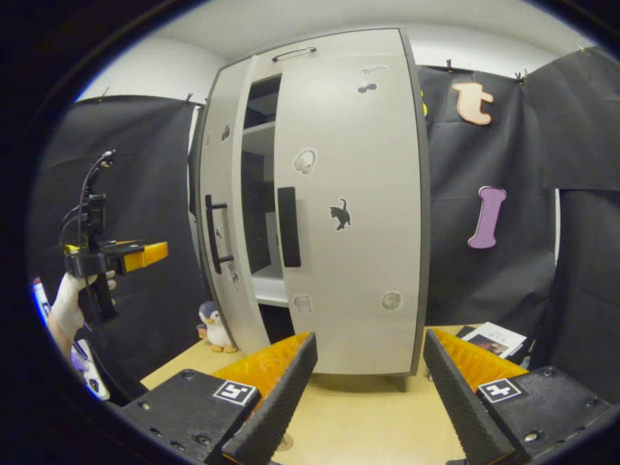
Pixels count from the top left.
(1) Say the depth of the cabinet located at 335,198. Round it. Don't use digits.
Solution: thirty-six centimetres
(2) The spot at 302,88 closer than the spot at 487,221? Reply YES or NO.
Solution: YES
(3) How far from the camera would you say the spot at 334,255 is? Round it. Don't use digits.
Solution: thirty-eight centimetres
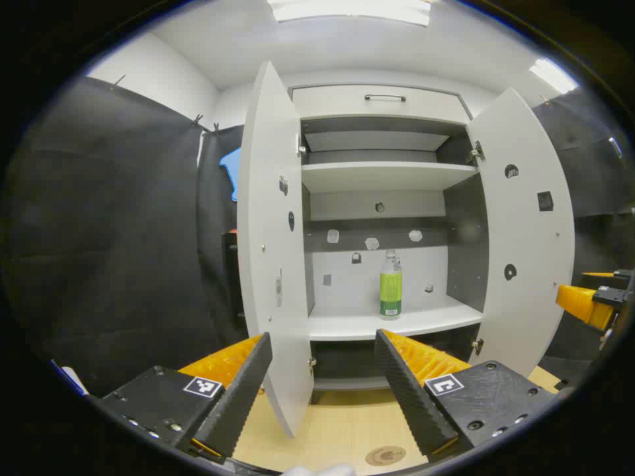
(4) Say the depth of the handle located at 385,98. Round it. Don't use digits.
Solution: forty-three centimetres
(5) The spot at 399,147 closer than the green label located at 391,285? Reply YES or NO.
Solution: NO
(6) How far from the camera would you say the spot at 233,94 is? Round it. Don't use digits.
Solution: one hundred eight centimetres
